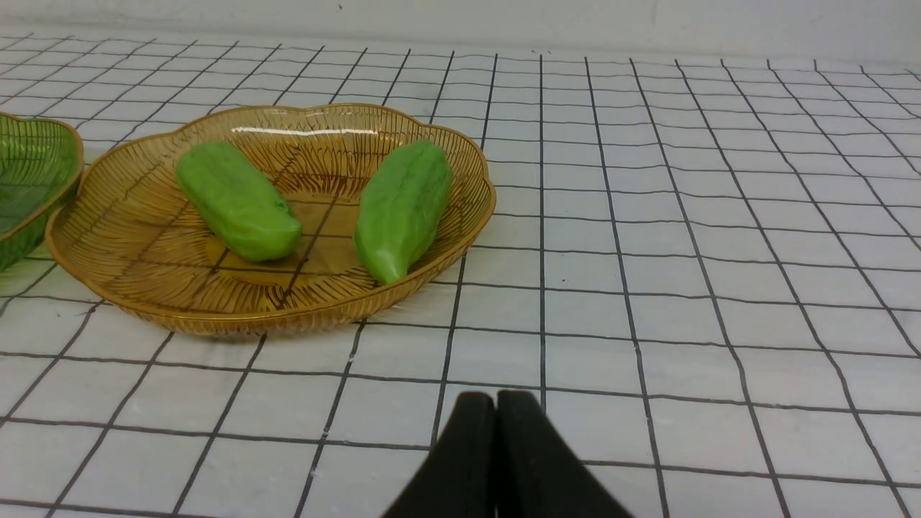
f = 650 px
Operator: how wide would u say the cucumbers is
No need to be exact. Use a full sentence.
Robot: A gripper closing on the cucumbers needs an opening of about 0.04 meters.
